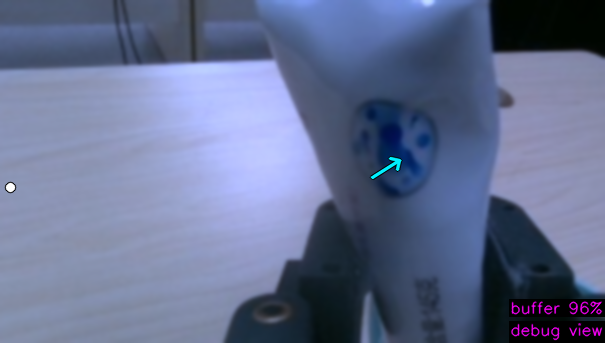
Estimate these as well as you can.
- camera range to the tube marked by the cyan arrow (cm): 6.8
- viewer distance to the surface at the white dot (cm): 29.0
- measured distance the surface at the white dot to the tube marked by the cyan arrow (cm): 28.1
